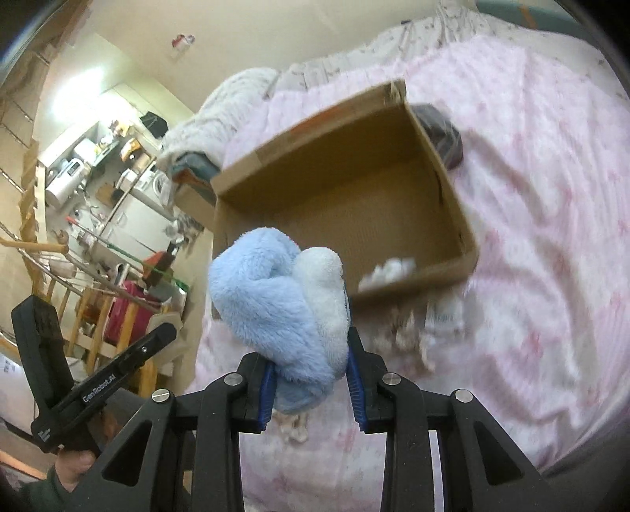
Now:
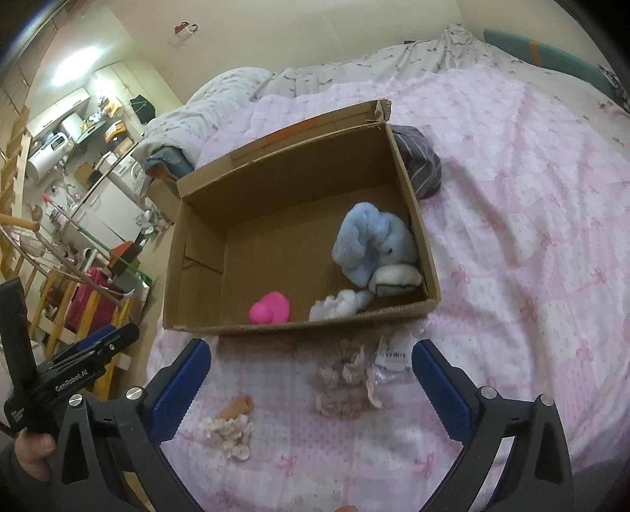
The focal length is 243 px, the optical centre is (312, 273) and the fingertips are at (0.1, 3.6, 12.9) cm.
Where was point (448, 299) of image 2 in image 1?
[486, 261]
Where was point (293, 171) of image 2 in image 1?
[321, 157]
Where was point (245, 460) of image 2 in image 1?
[303, 442]
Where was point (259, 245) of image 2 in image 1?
[298, 231]
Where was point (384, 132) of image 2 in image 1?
[404, 110]
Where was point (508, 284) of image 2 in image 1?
[539, 242]
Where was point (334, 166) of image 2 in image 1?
[360, 148]
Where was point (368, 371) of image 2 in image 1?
[419, 336]
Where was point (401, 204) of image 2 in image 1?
[431, 177]
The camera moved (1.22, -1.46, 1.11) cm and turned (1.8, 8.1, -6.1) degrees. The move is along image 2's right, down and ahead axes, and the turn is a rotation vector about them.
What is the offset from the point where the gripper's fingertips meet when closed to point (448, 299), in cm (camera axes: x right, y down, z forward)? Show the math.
Same point in image 1: (486, 261)
Lens distortion: too large to triangulate
Estimated depth ≈ 22.2 cm
Right of the camera ≈ 14.1 cm
Down from the camera ≈ 2.8 cm
Offset = (right, down, depth) - fingertips = (14.1, 2.8, 22.2) - (0.1, 3.6, 12.9) = (14.0, -0.8, 9.3) cm
Between the fingers? no
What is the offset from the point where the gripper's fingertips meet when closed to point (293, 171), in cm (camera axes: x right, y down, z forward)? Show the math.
Same point in image 1: (321, 157)
Lens distortion: small
Corrected for the turn = (321, 157) rotated by (-1.8, -8.1, 6.1) degrees = (298, 166)
Shift in x = 298 - 293 = 5 px, too small to triangulate
Estimated depth ≈ 27.1 cm
Right of the camera ≈ -2.2 cm
Down from the camera ≈ -12.2 cm
Offset = (right, down, depth) - fingertips = (-2.2, -12.2, 27.1) - (0.1, 3.6, 12.9) = (-2.3, -15.8, 14.2) cm
Between the fingers? no
